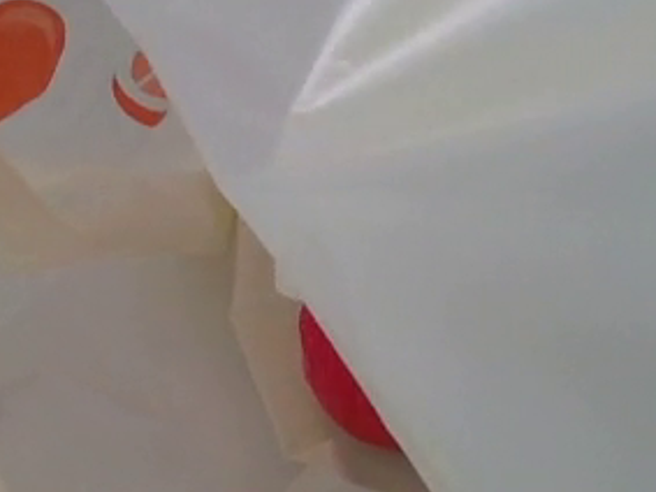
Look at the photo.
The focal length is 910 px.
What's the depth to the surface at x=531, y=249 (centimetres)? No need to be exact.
31 centimetres
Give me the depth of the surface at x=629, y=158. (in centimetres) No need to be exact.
33 centimetres
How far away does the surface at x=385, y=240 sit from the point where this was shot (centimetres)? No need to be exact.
29 centimetres
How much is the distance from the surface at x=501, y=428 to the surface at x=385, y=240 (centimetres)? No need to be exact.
7 centimetres
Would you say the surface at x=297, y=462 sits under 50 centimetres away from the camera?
yep
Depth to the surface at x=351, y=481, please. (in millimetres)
318 millimetres
